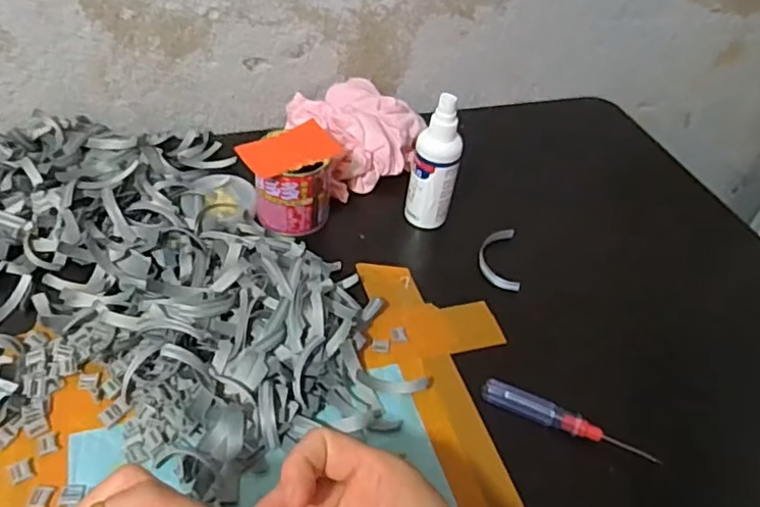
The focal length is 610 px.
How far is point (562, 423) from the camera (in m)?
0.412
